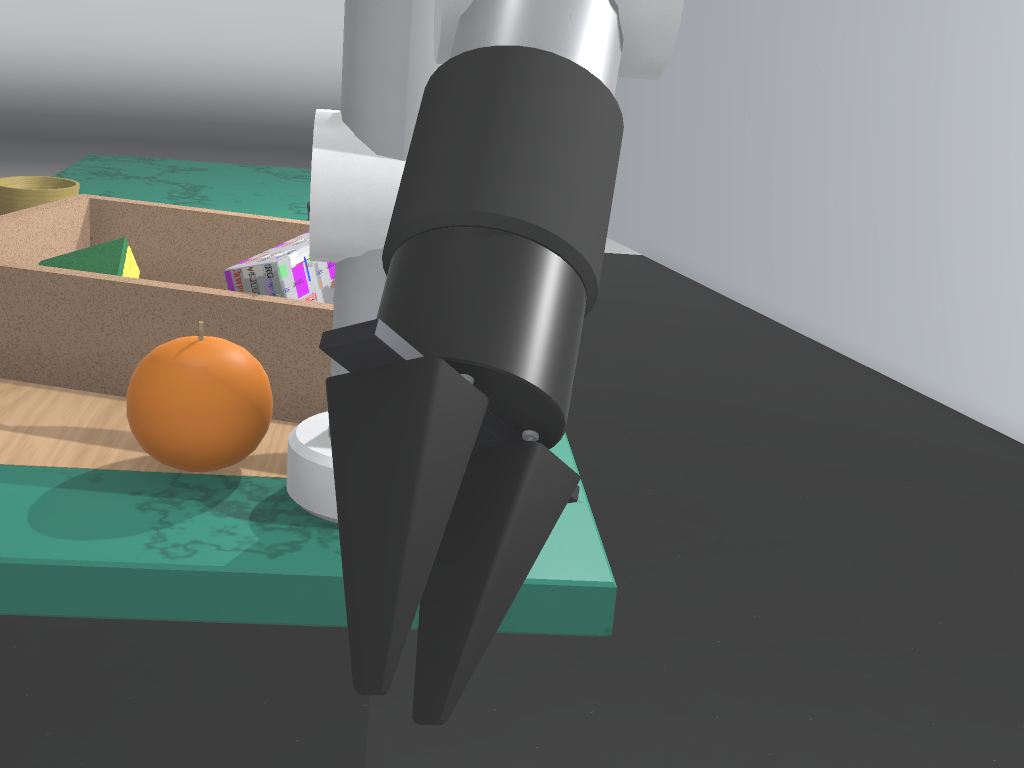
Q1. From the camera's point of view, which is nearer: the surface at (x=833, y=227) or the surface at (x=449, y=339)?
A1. The surface at (x=449, y=339).

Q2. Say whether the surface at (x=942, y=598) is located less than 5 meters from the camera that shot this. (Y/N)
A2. Y.

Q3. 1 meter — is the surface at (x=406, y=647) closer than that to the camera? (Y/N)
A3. N.

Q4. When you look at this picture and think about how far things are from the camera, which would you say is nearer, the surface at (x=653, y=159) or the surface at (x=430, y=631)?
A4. The surface at (x=430, y=631).

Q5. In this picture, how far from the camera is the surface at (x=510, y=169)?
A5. 0.39 meters.

